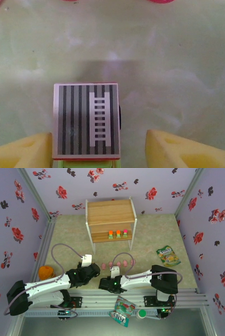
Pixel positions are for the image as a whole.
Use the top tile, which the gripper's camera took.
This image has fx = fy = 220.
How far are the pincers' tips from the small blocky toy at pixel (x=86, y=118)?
roughly 1.7 centimetres

